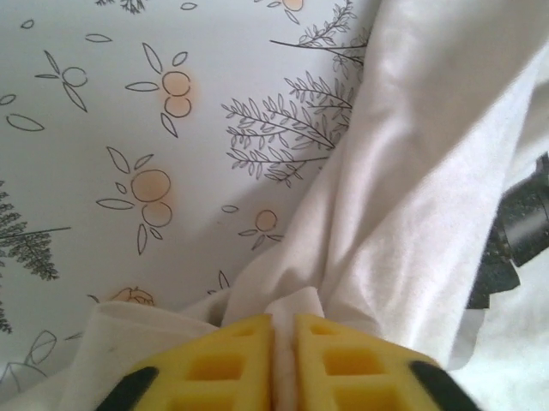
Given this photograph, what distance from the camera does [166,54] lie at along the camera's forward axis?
0.380 ft

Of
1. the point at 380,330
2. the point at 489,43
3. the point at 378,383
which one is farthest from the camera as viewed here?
the point at 489,43

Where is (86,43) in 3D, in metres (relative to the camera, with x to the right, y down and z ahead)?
(-0.062, -0.053, 0.108)

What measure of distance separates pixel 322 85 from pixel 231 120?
42 mm

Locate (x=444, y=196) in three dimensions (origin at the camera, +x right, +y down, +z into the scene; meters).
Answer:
(0.052, -0.003, 0.103)

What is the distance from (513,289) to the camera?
0.528 ft

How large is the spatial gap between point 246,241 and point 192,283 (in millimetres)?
24

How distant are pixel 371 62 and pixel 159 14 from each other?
0.078 metres

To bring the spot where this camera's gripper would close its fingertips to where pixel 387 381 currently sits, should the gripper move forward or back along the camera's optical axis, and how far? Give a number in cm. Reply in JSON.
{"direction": "back", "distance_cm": 3.5}

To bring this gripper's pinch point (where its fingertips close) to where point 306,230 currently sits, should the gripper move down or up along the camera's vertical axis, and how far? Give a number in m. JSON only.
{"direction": "up", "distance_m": 0.026}

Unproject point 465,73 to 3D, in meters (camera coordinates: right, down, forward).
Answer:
(0.066, -0.047, 0.116)

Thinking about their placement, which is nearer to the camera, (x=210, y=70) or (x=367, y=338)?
(x=367, y=338)

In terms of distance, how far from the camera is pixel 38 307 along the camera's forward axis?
103 mm

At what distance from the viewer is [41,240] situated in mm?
103

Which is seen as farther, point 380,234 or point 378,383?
point 380,234

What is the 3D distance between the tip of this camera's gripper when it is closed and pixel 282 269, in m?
0.020

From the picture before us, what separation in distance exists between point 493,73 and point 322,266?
87 mm

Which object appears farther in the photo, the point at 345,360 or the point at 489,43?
the point at 489,43

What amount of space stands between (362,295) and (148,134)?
8.7 cm

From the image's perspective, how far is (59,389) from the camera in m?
0.097

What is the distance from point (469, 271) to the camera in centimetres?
10.7

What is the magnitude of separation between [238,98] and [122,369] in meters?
0.095

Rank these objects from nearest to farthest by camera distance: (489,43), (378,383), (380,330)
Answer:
(378,383)
(380,330)
(489,43)

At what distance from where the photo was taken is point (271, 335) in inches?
3.33

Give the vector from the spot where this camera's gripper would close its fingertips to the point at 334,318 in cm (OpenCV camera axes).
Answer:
(1.5, -0.1, 0.6)

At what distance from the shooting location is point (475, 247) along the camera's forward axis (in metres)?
0.108

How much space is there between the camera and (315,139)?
0.134 metres
